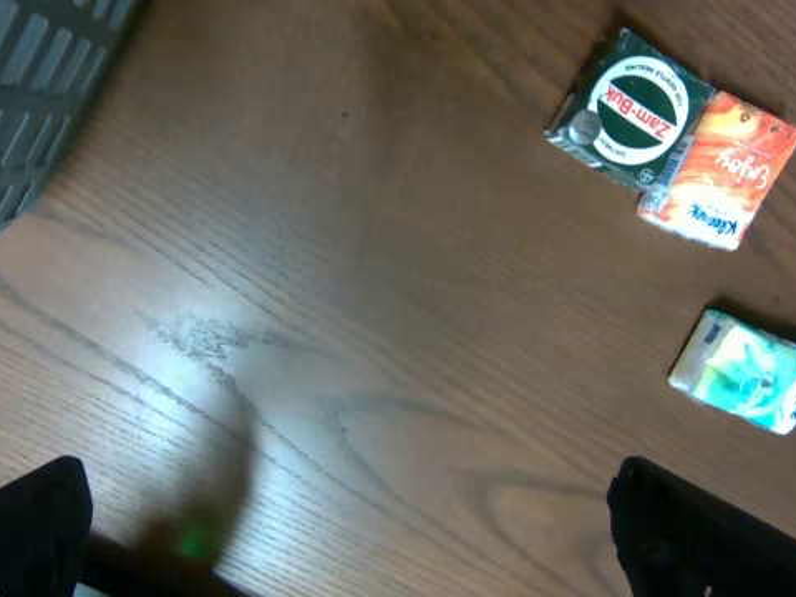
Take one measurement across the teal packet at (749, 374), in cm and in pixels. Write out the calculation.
Actual size ≈ 5.1 cm
Edge pixels: (733, 413), (766, 334)
Apparent size = √((766 − 733)² + (413 − 334)²) = 86 px
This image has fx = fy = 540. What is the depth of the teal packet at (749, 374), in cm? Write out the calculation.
Distance from the camera = focal length × actual size ÷ apparent size = 540 × 5.1 ÷ 86 = 32.0 cm
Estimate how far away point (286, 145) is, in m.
0.309
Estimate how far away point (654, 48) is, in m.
0.303
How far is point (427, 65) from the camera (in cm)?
30.2
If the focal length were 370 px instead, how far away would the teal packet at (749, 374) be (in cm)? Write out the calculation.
Distance from the camera = focal length × actual size ÷ apparent size = 370 × 5.1 ÷ 86 = 21.9 cm
